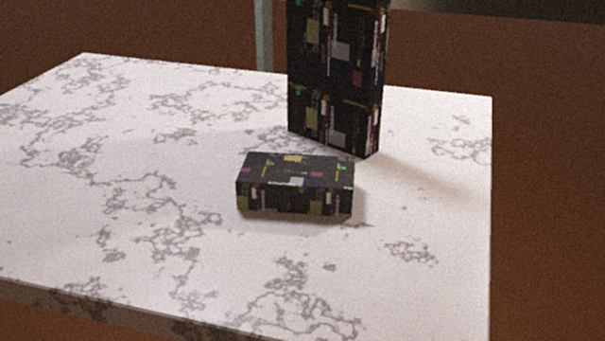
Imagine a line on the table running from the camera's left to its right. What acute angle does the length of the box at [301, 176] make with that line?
7°
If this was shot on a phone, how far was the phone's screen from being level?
60°
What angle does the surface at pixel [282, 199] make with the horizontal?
90°
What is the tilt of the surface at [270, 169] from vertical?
90°
